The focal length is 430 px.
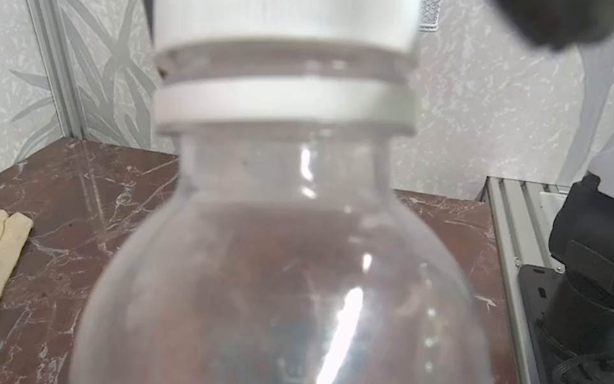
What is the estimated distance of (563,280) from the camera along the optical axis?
0.384 metres

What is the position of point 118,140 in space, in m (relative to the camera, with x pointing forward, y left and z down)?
(0.817, 0.363, -0.090)

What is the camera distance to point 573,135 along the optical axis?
65.0 centimetres

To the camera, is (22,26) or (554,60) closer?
(554,60)

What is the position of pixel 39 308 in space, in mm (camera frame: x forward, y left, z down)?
(399, 268, 109)

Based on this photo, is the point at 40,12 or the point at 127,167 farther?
the point at 40,12

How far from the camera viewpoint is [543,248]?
54.2 centimetres

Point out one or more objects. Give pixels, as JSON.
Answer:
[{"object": "round bottle", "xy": [281, 350]}]

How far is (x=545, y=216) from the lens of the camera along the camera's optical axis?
1.984ft

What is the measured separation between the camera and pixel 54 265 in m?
0.456

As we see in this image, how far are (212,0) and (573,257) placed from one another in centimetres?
37.0

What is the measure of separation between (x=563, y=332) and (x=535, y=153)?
0.348 metres

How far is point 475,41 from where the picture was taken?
0.623 metres

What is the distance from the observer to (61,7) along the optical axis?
725mm

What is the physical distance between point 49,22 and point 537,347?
818mm

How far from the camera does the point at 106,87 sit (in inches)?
30.45

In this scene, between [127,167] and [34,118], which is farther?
[34,118]

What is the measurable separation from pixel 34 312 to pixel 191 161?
436 mm
